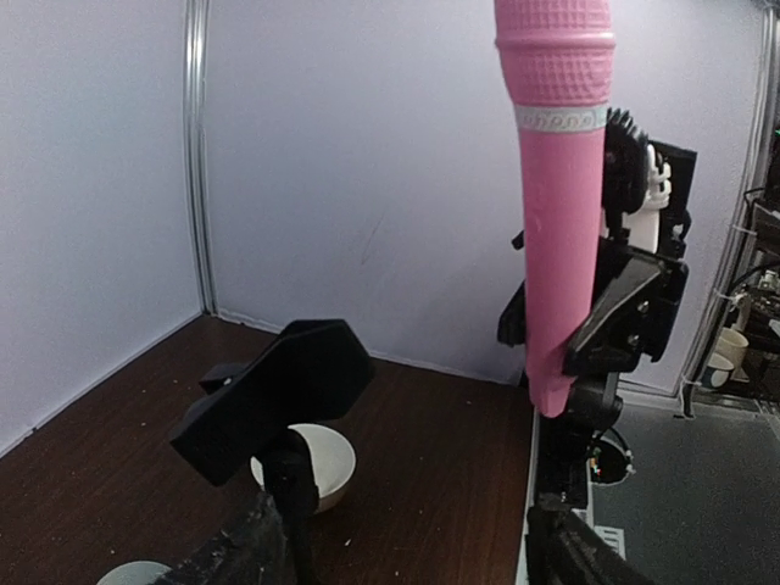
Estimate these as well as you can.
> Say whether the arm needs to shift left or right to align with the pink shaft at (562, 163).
Right
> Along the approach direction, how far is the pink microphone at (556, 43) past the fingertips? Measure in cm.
6.8 centimetres
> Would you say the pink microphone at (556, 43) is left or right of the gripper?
Right
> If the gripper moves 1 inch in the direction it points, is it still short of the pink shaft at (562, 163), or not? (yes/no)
Yes
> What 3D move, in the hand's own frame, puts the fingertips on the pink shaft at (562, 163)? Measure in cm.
Right 5.6 centimetres; up 7.8 centimetres; forward 8.1 centimetres
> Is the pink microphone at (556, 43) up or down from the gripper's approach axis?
Up
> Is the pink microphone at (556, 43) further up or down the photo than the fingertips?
Up
